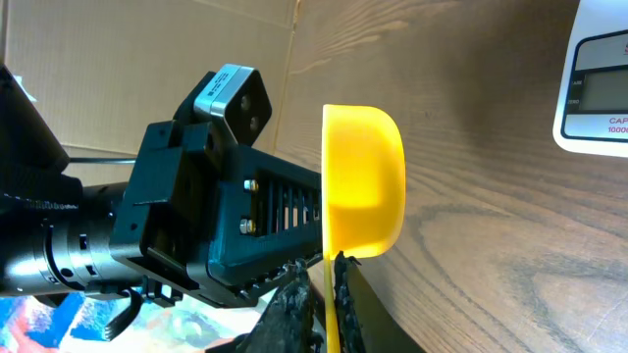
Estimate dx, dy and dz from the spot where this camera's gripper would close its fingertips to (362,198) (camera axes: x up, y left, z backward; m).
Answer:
(0.026, -0.020, -0.024)

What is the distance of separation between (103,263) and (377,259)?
0.925ft

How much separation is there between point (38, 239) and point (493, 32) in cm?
33.3

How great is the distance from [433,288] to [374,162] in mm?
209

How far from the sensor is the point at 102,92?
28.22 inches

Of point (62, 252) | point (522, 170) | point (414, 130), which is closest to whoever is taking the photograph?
point (62, 252)

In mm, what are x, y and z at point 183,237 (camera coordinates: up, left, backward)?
(-27, 54, -136)

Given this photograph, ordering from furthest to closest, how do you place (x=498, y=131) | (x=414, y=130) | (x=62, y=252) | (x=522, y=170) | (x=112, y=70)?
1. (x=112, y=70)
2. (x=414, y=130)
3. (x=498, y=131)
4. (x=522, y=170)
5. (x=62, y=252)

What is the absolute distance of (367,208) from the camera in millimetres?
119

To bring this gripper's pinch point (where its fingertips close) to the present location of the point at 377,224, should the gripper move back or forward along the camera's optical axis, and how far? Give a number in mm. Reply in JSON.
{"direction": "forward", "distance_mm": 26}

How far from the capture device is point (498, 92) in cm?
24.5

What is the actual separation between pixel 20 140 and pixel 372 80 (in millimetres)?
373

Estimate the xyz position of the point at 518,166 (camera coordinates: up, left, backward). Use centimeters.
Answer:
(0.6, -14.7, -22.4)

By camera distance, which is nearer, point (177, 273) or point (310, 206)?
point (177, 273)

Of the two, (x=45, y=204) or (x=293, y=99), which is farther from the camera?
(x=293, y=99)

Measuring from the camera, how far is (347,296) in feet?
0.232

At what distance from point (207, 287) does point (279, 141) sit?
0.695 metres

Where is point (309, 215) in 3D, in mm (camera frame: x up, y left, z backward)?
(-20, 1, -159)

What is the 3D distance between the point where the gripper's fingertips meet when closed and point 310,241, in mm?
46

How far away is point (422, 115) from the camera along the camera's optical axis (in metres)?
0.324

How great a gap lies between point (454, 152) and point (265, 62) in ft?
2.143

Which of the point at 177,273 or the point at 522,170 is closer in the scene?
the point at 177,273

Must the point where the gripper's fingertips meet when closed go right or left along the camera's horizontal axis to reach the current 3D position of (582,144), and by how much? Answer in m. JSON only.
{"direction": "right", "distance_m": 0.152}

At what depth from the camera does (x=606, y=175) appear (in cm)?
17.6

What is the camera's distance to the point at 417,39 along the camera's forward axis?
1.141 ft

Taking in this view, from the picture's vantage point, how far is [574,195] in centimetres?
18.9

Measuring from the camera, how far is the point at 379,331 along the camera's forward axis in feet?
0.189
